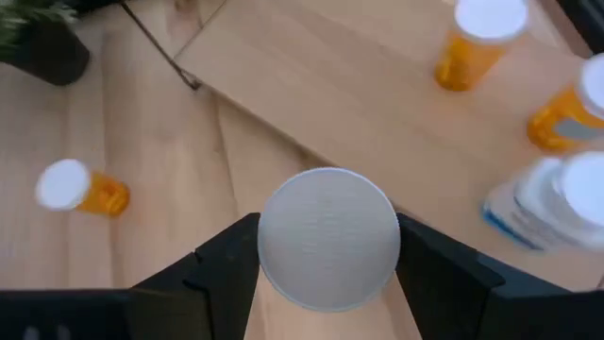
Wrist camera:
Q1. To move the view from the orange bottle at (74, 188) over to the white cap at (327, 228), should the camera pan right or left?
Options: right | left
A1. right

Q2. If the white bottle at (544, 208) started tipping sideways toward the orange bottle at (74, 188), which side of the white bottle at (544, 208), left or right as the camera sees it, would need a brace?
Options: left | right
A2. left

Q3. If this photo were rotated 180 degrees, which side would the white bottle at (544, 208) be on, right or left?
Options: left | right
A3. left

